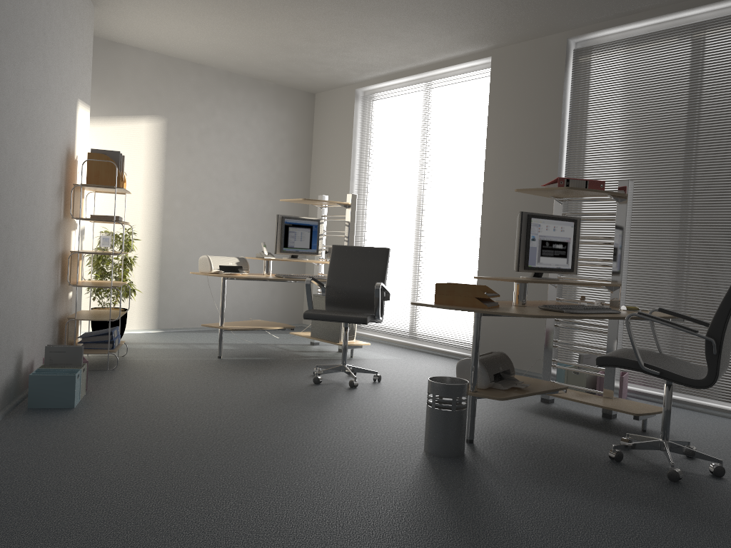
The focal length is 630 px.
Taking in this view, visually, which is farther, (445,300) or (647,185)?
(647,185)

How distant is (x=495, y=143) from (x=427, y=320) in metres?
1.93

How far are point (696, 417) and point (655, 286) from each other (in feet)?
3.41

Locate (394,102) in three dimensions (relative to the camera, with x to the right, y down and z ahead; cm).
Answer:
(33, -193, 713)

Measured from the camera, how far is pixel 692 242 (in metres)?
4.67

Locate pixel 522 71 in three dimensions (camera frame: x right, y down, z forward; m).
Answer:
(1.42, -1.84, 5.75)

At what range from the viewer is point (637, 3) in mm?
4779

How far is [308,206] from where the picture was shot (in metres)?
8.16

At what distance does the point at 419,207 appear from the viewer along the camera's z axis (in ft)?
22.3

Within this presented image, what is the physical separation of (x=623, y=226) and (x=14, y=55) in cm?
372

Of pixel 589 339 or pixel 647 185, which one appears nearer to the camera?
pixel 647 185

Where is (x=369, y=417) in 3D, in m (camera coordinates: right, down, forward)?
(0.02, 0.87, 3.85)

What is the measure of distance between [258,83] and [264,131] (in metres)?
0.57

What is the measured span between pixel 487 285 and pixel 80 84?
154 inches

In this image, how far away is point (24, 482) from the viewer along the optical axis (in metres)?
2.52

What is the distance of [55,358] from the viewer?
388 cm

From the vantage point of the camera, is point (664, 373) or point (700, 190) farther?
point (700, 190)

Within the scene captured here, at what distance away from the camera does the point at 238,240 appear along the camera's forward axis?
24.6 feet

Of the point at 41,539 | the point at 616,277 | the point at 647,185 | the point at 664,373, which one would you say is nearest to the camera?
the point at 41,539

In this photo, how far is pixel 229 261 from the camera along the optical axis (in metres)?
5.70

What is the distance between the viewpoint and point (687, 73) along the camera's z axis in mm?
4724

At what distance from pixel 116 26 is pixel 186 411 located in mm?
4084

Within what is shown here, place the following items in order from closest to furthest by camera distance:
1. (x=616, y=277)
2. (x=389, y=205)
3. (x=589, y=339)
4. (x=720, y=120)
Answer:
1. (x=616, y=277)
2. (x=720, y=120)
3. (x=589, y=339)
4. (x=389, y=205)
